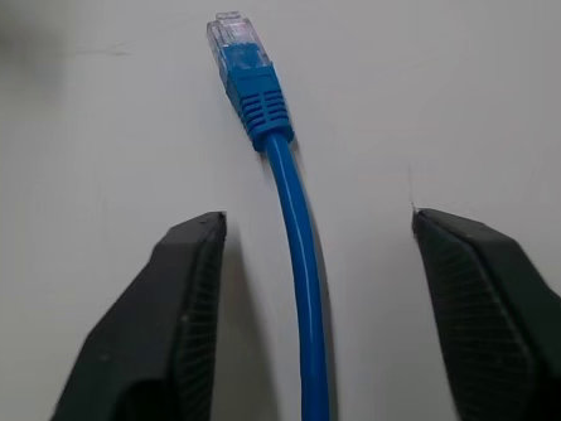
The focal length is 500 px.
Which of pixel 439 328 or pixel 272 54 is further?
pixel 272 54

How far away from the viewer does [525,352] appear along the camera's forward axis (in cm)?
6.3

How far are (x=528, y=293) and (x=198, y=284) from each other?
0.05 metres

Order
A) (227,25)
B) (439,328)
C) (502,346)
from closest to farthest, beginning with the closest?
(502,346), (439,328), (227,25)

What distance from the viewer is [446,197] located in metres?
0.12

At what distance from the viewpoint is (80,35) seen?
142mm

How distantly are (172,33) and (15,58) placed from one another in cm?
4.5

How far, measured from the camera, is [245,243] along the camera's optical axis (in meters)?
0.11

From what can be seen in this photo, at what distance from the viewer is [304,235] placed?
0.10 meters

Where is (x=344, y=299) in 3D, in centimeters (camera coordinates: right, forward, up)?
(1.4, 10.8, -1.9)

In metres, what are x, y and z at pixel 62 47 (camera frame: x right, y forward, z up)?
(-0.064, 0.140, 0.048)

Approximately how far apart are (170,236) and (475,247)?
0.05 meters

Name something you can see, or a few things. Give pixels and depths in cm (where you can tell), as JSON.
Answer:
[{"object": "plug", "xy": [232, 37], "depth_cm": 13.1}, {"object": "cord", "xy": [300, 259]}]

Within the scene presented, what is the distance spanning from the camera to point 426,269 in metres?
0.10

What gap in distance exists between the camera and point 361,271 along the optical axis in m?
0.11

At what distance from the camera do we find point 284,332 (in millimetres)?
105

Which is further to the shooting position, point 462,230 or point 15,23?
point 15,23
